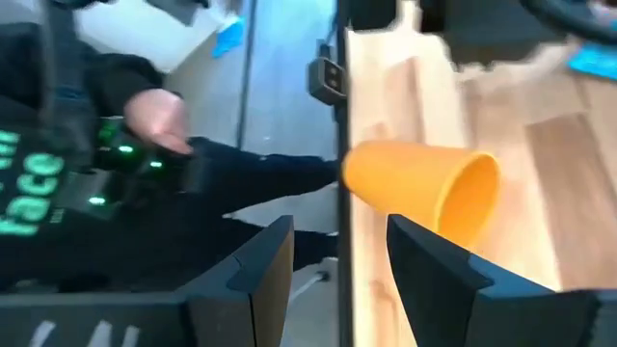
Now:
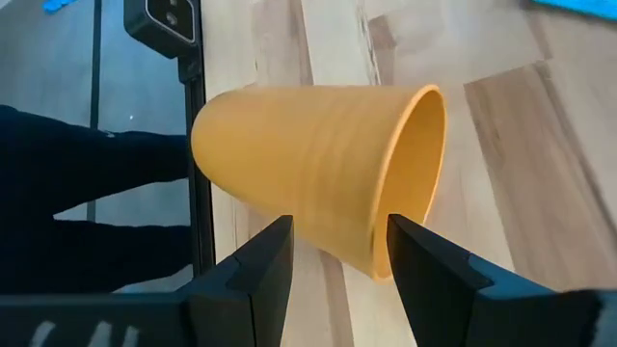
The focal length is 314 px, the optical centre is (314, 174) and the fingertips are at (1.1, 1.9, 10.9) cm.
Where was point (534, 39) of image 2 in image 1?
[578, 96]
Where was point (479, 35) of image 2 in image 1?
[539, 93]
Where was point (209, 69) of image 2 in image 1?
[351, 112]
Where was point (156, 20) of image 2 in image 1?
[326, 85]
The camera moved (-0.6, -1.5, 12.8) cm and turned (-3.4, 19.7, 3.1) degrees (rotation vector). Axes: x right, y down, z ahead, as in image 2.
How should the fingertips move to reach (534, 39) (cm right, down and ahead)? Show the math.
Same point in image 1: (578, 96)
Lens distortion: small
With the camera's turn undone = (578, 96) rotated by (3.4, -19.7, -3.1) degrees = (429, 83)
Parallax in x = 429 − 534 = -105 px
Pixels from centre = 429 − 314 = 115 px
Depth = (focal length × move right − pixels from centre × move ahead) ÷ parallax = (314 × (-0.6) − 115 × 12.8) ÷ (-105) = (-188.4 − 1472) ÷ (-105) = -1660.4 ÷ (-105) = 15.8 cm
Right of the camera ≈ 11.2 cm
Down from the camera ≈ -6.9 cm
Offset = (right, down, depth) − fingertips = (11.2, -6.9, 15.8) − (1.1, 1.9, 10.9) = (10.1, -8.8, 4.9) cm
Between the fingers? no
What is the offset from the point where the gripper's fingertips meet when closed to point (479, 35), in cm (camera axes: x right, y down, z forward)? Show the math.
Same point in image 1: (539, 93)
Lens distortion: small
With the camera's turn undone = (539, 93) rotated by (3.4, -19.7, -3.1) degrees = (402, 79)
Parallax in x = 402 − 479 = -77 px
Pixels from centre = 402 − 314 = 88 px
Depth = (focal length × move right − pixels from centre × move ahead) ÷ parallax = (314 × (-0.6) − 88 × 12.8) ÷ (-77) = (-188.4 − 1126.4) ÷ (-77) = -1314.8 ÷ (-77) = 17.1 cm
Right of the camera ≈ 9.1 cm
Down from the camera ≈ -7.7 cm
Offset = (right, down, depth) − fingertips = (9.1, -7.7, 17.1) − (1.1, 1.9, 10.9) = (8.0, -9.6, 6.2) cm
Between the fingers? no
